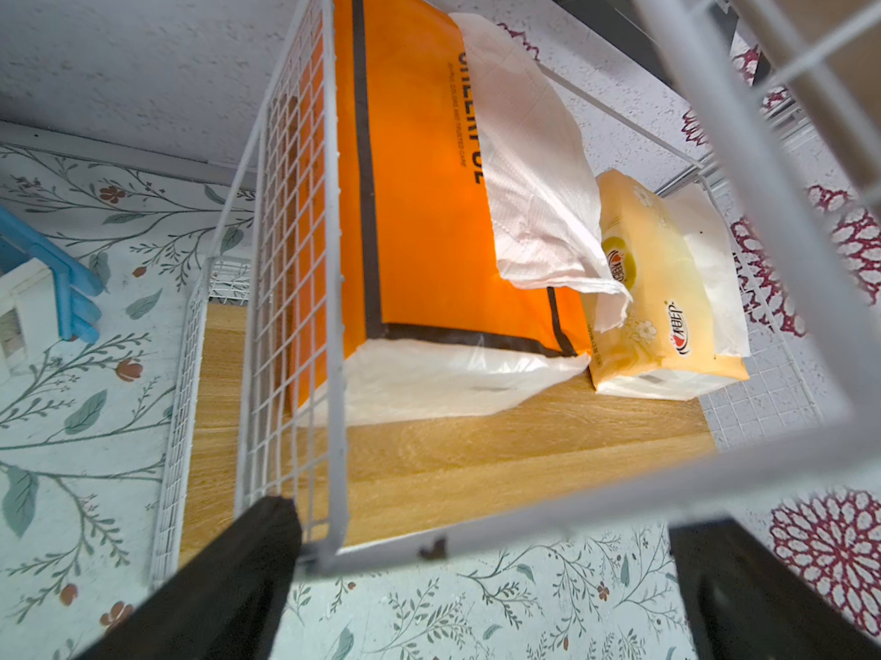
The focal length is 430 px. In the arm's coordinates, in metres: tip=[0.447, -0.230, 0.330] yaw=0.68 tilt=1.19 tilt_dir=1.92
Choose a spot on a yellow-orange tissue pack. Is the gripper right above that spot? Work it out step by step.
Yellow-orange tissue pack: at (675, 352)
Where the gripper would land: (349, 544)
Gap right in the picture ~ 0.138 m
Gap up in the picture ~ 0.084 m
Picture right, in the arm's axes = (cos(yaw), sin(yaw)) = (cos(0.68), sin(0.68)) = (0.778, 0.629)
Picture up, in the arm's axes = (-sin(yaw), cos(yaw)) = (-0.629, 0.778)
Move = gap right * picture right + gap up * picture up = 0.138 * (0.778, 0.629) + 0.084 * (-0.629, 0.778) = (0.055, 0.152) m
Goal = tip + move = (0.447, -0.230) + (0.055, 0.152) = (0.502, -0.078) m
Distance to move = sqrt(0.055**2 + 0.152**2) = 0.162 m
Lined up (within 0.02 m)? 0.162 >= 0.02, so no
